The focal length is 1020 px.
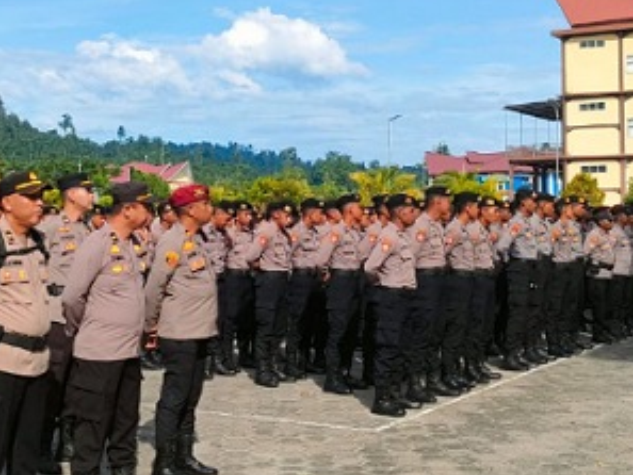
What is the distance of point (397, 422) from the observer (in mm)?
9066

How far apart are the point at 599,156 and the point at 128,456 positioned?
5524 centimetres

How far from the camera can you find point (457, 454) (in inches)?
309

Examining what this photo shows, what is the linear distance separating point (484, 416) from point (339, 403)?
146cm

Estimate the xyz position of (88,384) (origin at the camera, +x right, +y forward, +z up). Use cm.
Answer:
(-138, 613, -89)

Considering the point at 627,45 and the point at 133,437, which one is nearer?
the point at 133,437

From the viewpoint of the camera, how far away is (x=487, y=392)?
10.7 metres

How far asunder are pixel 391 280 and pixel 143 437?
8.82ft

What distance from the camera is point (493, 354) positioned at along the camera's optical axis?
14018mm

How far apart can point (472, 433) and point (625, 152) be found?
171ft

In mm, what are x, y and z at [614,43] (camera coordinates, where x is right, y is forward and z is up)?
(16540, 58496, 10897)

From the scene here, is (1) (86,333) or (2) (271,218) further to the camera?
(2) (271,218)

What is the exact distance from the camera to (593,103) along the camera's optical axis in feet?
194

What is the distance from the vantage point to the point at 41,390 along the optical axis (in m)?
5.55

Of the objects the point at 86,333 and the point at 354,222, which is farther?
the point at 354,222

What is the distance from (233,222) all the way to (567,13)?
5161 cm

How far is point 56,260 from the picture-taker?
8.13 meters

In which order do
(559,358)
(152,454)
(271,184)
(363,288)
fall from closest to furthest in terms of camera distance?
(152,454) → (363,288) → (559,358) → (271,184)

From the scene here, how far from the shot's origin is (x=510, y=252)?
12.8 m

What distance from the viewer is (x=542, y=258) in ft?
42.9

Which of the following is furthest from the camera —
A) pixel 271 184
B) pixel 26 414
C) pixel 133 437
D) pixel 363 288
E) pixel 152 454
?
pixel 271 184

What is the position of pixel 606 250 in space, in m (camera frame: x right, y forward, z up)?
(4.01, 14.79, -0.16)

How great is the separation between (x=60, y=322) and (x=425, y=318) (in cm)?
420
